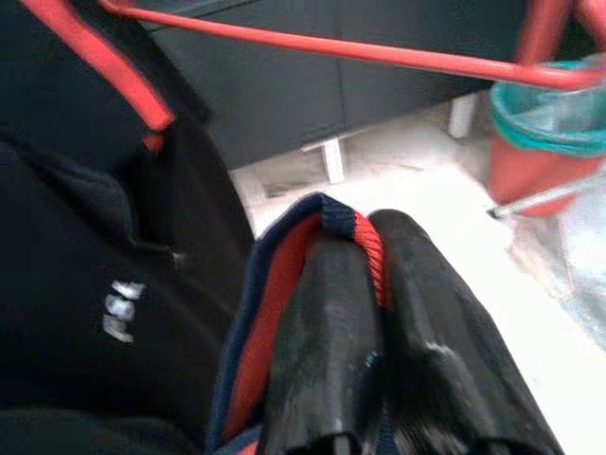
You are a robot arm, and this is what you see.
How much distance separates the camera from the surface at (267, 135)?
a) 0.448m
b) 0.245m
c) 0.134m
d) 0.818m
d
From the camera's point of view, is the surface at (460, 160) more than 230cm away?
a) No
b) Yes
a
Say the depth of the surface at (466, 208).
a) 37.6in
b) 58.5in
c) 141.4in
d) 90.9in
a
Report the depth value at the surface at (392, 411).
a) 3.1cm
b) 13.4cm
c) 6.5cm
c
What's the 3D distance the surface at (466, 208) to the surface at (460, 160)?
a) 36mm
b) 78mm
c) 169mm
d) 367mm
c
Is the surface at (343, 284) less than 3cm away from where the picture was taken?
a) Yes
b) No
b
